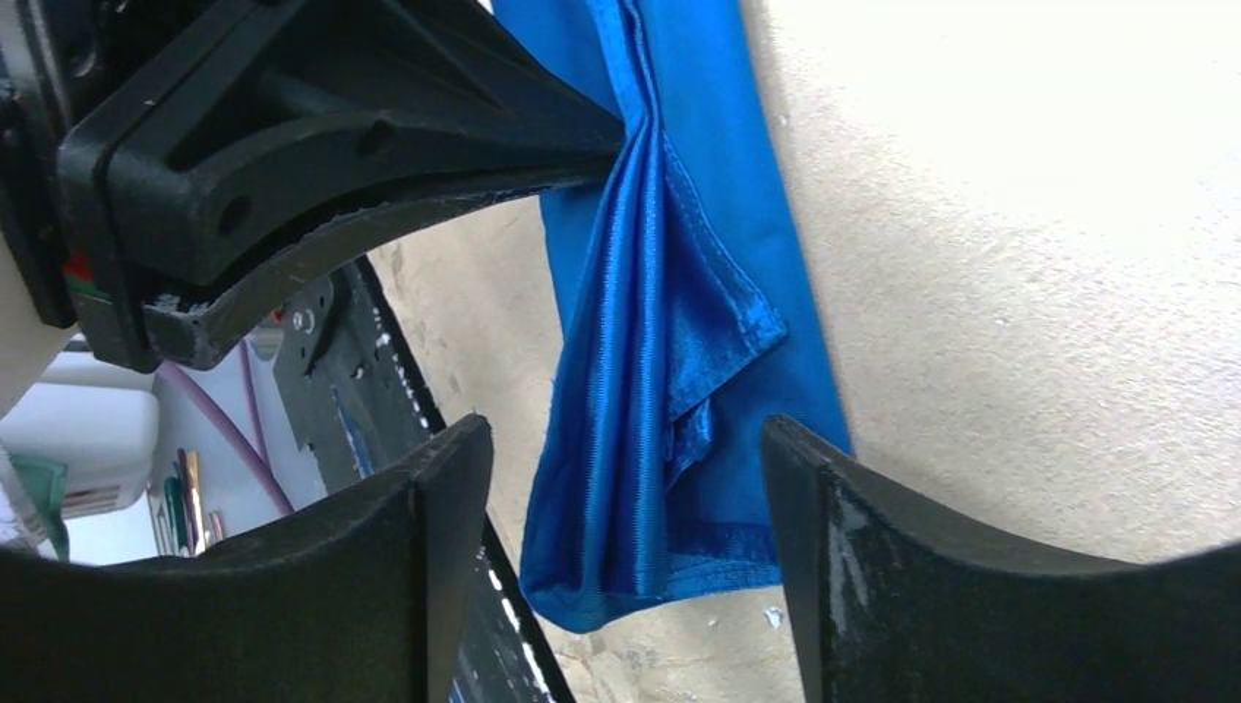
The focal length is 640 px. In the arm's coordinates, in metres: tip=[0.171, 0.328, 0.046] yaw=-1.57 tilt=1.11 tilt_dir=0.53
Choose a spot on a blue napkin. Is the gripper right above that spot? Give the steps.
Blue napkin: at (695, 355)
Going straight down, the gripper lands at: (645, 424)
Offset right in the picture: about 0.005 m
Offset up in the picture: about 0.017 m
Picture right, in the arm's axes = (cos(yaw), sin(yaw)) = (cos(-1.57), sin(-1.57)) = (0.001, -1.000)
Picture up, in the arm's axes = (-sin(yaw), cos(yaw)) = (1.000, 0.001)
Move = offset right * picture right + offset up * picture up = 0.005 * (0.001, -1.000) + 0.017 * (1.000, 0.001) = (0.017, -0.005) m
New position = tip + move = (0.171, 0.328) + (0.017, -0.005) = (0.188, 0.323) m
Distance to move = sqrt(0.017^2 + (-0.005)^2) = 0.018 m
Lined up (within 0.02 m)? 0.018 < 0.02, so yes
